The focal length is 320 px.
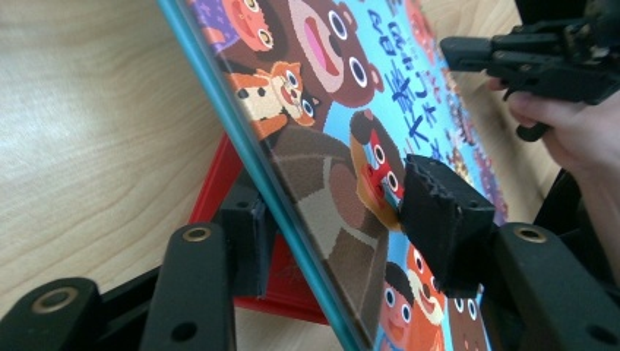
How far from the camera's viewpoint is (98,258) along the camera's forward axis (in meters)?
0.13

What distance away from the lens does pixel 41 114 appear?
0.13 m

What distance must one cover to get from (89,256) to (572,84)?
1.061ft

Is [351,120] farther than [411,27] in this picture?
No

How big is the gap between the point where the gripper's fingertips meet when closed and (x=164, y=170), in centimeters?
8.8

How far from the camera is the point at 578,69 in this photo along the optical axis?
0.23 metres

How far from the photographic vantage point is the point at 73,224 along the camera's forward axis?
0.13 meters

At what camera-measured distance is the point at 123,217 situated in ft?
0.46

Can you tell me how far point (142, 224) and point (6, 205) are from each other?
4.7 cm

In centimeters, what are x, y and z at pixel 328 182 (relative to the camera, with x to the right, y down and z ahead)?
(0.5, 0.2, 8.9)

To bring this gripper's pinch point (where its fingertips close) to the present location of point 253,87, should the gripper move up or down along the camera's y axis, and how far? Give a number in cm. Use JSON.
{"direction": "up", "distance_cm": 2.4}

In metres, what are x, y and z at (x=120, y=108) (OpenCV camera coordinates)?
(-0.086, -0.030, 0.143)

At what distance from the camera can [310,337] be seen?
18.7 cm

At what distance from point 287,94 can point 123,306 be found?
0.205ft

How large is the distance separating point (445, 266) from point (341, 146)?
0.146 feet

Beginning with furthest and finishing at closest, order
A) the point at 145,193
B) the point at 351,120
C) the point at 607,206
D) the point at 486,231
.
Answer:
the point at 607,206 → the point at 145,193 → the point at 351,120 → the point at 486,231

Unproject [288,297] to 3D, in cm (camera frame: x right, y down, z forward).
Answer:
(-1.1, 6.4, 16.6)

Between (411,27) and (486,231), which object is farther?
(411,27)

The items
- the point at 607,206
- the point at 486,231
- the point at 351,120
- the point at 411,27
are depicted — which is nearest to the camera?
the point at 486,231

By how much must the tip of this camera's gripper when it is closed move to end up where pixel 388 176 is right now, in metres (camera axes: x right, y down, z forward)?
(0.021, -0.002, 0.014)

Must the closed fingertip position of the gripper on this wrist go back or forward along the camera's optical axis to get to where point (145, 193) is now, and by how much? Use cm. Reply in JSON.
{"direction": "forward", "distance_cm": 3.3}

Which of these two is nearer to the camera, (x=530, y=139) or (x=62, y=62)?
(x=62, y=62)

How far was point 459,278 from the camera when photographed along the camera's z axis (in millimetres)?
80

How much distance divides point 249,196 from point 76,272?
0.10 metres

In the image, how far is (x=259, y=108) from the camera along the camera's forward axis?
0.08 metres

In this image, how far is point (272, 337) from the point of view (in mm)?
173

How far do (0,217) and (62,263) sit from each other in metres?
0.03
